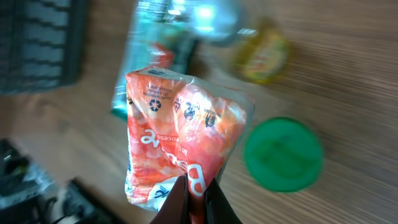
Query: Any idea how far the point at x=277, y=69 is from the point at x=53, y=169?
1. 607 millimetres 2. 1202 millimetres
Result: 1.
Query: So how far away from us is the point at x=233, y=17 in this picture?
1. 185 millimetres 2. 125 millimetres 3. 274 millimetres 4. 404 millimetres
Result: 3.
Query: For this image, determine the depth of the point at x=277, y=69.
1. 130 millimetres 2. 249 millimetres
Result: 2.
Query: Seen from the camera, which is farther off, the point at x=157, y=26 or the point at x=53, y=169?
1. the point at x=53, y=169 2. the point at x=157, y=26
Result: 1.
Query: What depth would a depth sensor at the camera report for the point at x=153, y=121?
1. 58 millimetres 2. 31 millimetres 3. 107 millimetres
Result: 3.
